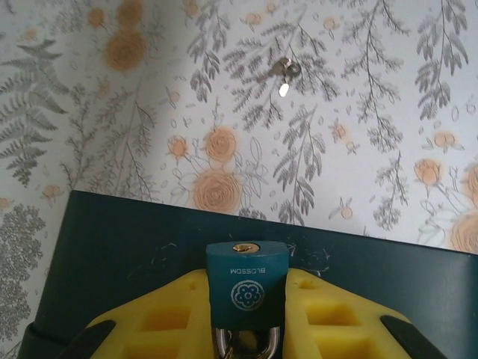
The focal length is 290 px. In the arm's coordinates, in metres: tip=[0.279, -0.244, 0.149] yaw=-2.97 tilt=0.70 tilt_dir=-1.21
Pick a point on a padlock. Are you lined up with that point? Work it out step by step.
Padlock: pixel (246, 272)
Spot straight below the gripper: (243, 288)
Error right in the picture ≈ 0.003 m
Error up in the picture ≈ 0.006 m
Picture right, in the arm's axes = (cos(yaw), sin(yaw)) = (cos(-2.97), sin(-2.97)) = (-0.985, -0.171)
Picture up, in the arm's axes = (-sin(yaw), cos(yaw)) = (0.171, -0.985)
Move = error right × picture right + error up × picture up = 0.003 × (-0.985, -0.171) + 0.006 × (0.171, -0.985) = (-0.002, -0.006) m
Goal = tip + move = (0.279, -0.244) + (-0.002, -0.006) = (0.277, -0.250) m
Distance to move = √((-0.002)² + (-0.006)²) = 0.006 m
Lined up (within 0.02 m)? 0.006 < 0.02, so yes
